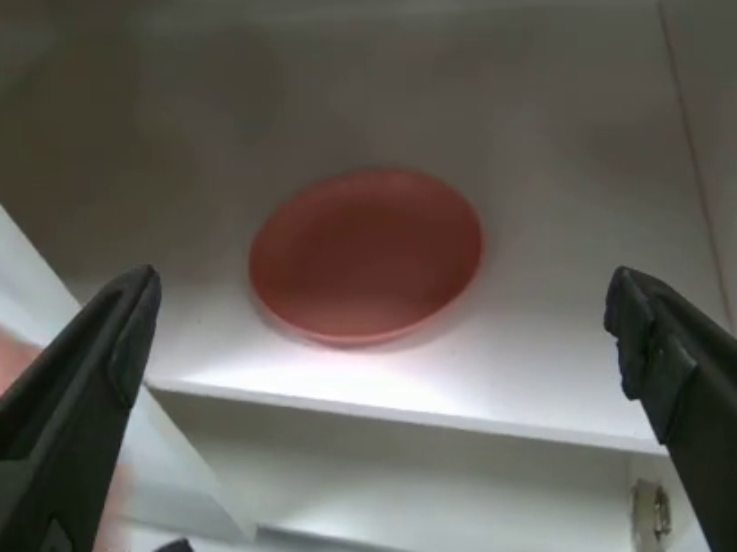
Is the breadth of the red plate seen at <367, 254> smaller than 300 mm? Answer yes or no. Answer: yes
